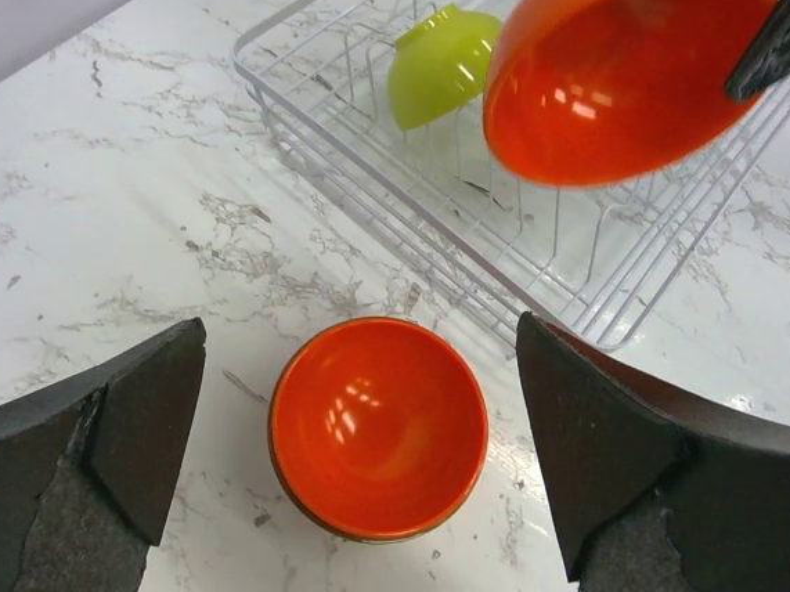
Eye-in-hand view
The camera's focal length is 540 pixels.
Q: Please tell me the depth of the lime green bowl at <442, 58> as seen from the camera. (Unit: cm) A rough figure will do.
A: Looks like 38 cm.
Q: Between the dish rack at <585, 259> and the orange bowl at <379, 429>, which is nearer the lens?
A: The orange bowl.
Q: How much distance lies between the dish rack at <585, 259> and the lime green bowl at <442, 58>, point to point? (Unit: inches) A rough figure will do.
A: About 8 in, straight-line.
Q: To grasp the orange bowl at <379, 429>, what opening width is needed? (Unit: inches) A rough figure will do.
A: It's about 4 in across.
